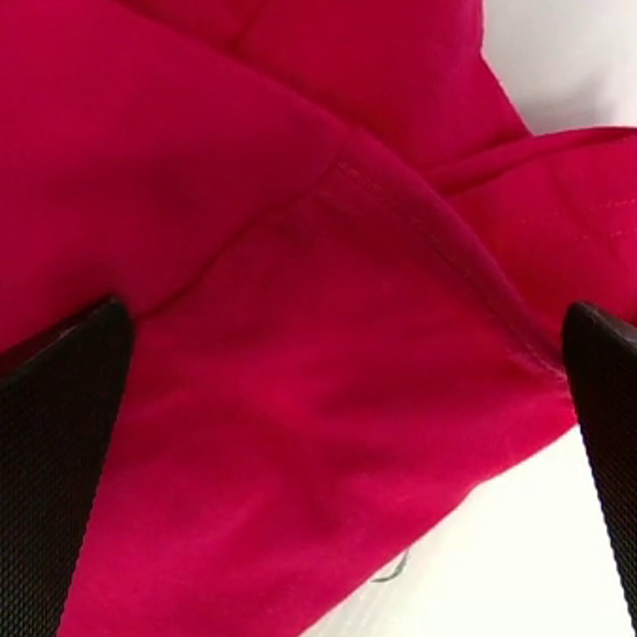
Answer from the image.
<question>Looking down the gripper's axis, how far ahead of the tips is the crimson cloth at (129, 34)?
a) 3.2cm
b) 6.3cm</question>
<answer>a)</answer>
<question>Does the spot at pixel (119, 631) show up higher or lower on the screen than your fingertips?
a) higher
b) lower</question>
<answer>b)</answer>
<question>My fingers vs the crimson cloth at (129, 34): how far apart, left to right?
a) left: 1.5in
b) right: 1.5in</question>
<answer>a)</answer>
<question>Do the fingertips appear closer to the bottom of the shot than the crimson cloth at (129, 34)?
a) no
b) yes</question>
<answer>b)</answer>
